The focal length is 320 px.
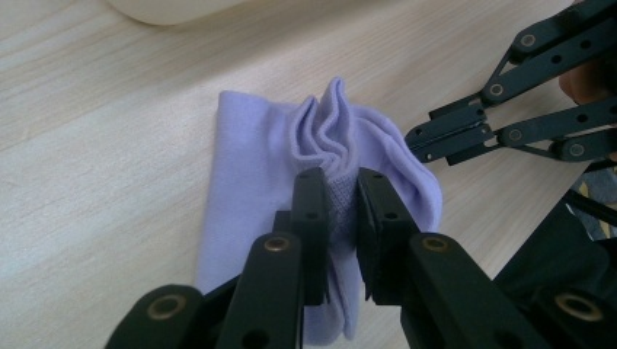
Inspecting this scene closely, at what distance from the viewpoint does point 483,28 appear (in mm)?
221

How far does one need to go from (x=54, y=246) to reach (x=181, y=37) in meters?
0.103

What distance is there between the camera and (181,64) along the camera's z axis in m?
0.145

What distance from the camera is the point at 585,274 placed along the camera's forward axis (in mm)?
278

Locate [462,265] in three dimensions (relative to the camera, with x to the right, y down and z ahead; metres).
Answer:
(0.031, 0.018, 0.063)

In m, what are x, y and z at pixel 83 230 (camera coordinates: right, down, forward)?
(-0.089, 0.022, 0.124)

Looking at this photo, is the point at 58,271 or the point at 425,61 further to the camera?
the point at 425,61

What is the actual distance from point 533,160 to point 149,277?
0.247 m

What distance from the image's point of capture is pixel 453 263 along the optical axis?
6.4cm

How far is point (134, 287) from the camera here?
127mm

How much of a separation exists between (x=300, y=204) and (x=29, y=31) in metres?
0.135

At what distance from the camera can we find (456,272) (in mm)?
61

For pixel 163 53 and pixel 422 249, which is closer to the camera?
pixel 422 249

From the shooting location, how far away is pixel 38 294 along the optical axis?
116mm

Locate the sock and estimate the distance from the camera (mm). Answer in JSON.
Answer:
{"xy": [251, 159], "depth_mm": 135}

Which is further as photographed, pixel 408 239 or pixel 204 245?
pixel 204 245

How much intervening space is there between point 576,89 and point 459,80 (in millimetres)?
62

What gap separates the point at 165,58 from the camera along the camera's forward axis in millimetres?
143
